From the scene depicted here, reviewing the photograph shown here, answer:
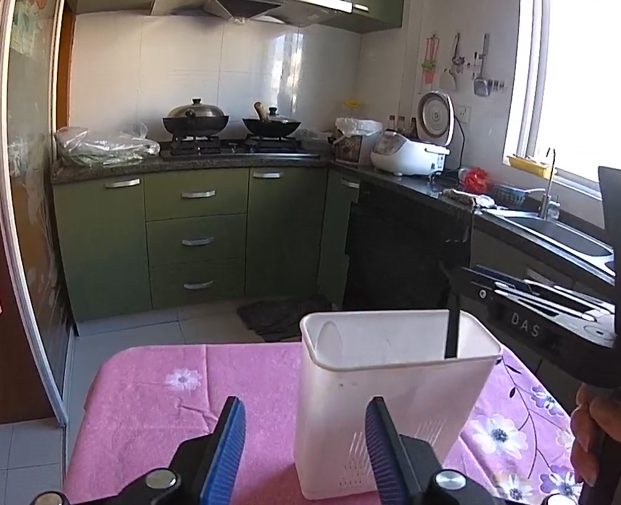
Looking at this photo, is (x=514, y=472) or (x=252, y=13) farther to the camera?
(x=252, y=13)

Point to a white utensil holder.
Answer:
(391, 399)

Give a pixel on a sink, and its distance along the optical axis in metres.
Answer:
(561, 232), 1.174 metres

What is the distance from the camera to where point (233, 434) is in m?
0.099

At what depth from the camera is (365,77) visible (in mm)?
2259

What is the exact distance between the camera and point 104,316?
1.615 m

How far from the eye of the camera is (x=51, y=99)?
4.328 ft

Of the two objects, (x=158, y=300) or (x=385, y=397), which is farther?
(x=158, y=300)

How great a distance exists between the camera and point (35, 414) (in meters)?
1.023

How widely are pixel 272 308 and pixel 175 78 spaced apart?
1380 millimetres

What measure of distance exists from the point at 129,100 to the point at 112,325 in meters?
1.192

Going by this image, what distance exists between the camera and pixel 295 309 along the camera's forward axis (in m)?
1.975

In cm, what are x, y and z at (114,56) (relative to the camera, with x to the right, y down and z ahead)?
(-101.9, -110.2, 165.5)

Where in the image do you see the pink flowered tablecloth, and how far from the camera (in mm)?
[159, 405], 366 mm

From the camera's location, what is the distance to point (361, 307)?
1.692 m

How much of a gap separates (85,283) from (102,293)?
97 millimetres

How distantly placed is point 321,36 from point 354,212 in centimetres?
131.8

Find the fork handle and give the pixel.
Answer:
(451, 334)

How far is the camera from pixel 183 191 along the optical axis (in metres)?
1.584

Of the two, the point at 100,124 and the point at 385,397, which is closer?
the point at 385,397

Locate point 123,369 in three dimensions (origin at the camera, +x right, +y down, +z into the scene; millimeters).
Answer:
(-232, 136, 412)
